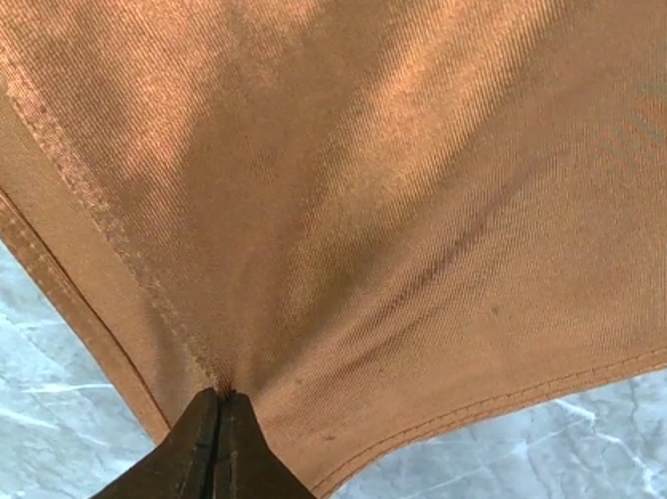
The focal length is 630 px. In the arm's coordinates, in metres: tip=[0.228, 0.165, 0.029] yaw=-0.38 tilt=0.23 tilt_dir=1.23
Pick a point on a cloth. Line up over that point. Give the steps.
Cloth: pixel (396, 196)
Where the gripper would land: (224, 359)
Error right in the image ≈ 0.037 m
Error up in the image ≈ 0.047 m
Image right, in the arm's axes = (cos(yaw), sin(yaw)) = (cos(-0.38), sin(-0.38)) = (0.929, -0.371)
Image up, in the arm's axes = (-sin(yaw), cos(yaw)) = (0.371, 0.929)
Move = error right × image right + error up × image up = 0.037 × (0.929, -0.371) + 0.047 × (0.371, 0.929) = (0.052, 0.030) m
Target = tip + move = (0.228, 0.165) + (0.052, 0.030) = (0.280, 0.195) m
Length of the move = √(0.052² + 0.030²) = 0.060 m
Lined up before moving (within 0.02 m)? 0.060 ≥ 0.02, so no
